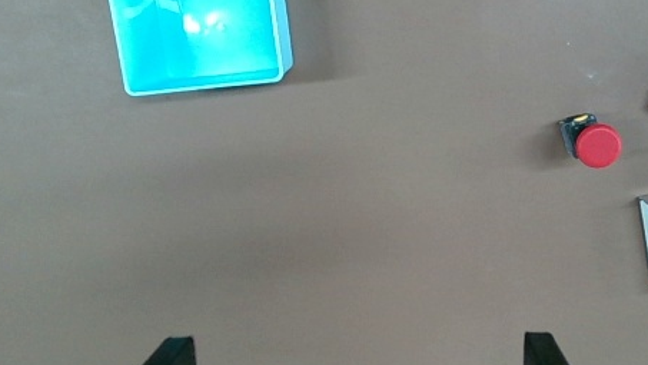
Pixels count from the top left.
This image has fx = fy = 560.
Give me the depth of the red button. Reply in plain English. -> Around 47.6 centimeters.
Would you mind estimating how wide the red button is? Reply in plain English. -> Somewhere near 3.7 centimeters.
What's the as-the-crow-flies distance from the red button located at column 598, row 146 to the cyan plastic bin located at column 198, row 25? Reply in plain English. -> I'd say 39.4 centimeters.
